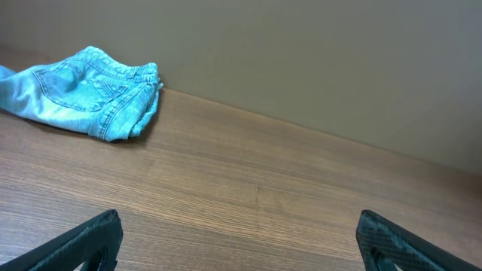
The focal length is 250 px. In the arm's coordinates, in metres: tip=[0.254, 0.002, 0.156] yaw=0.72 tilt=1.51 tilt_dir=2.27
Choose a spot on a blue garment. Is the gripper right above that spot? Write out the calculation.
Blue garment: at (89, 95)
Going straight down, the gripper lands: below the picture
Gap right in the picture ≈ -0.234 m
Gap up in the picture ≈ 0.337 m
Picture right, in the arm's axes = (cos(yaw), sin(yaw)) = (cos(0.72), sin(0.72)) = (0.752, 0.659)
Picture up, in the arm's axes = (-sin(yaw), cos(yaw)) = (-0.659, 0.752)
Move = gap right · picture right + gap up · picture up = -0.234 · (0.752, 0.659) + 0.337 · (-0.659, 0.752) = (-0.398, 0.099) m
Goal = tip + move = (0.254, 0.002) + (-0.398, 0.099) = (-0.144, 0.101) m
Length of the move = √((-0.398)² + 0.099²) = 0.410 m
Lined up (within 0.02 m)? 0.410 ≥ 0.02, so no
